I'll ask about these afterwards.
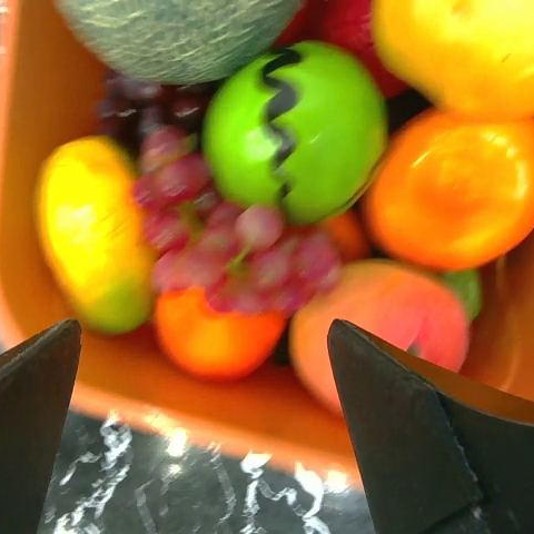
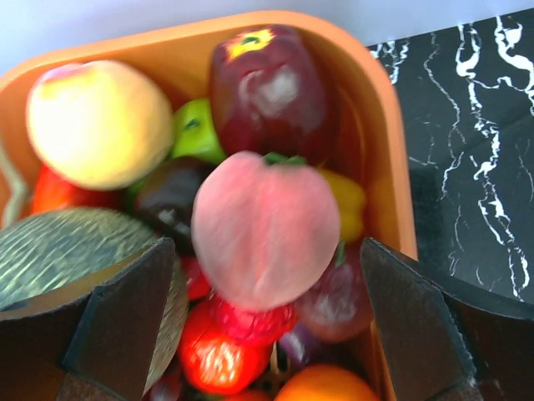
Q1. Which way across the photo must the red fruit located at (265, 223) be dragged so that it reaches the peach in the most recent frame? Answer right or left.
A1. Left

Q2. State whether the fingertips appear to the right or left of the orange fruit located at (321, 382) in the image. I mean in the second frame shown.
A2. Left

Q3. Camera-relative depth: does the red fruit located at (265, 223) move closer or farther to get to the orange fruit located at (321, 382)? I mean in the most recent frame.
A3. Farther

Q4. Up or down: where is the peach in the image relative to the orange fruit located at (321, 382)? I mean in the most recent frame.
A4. Up

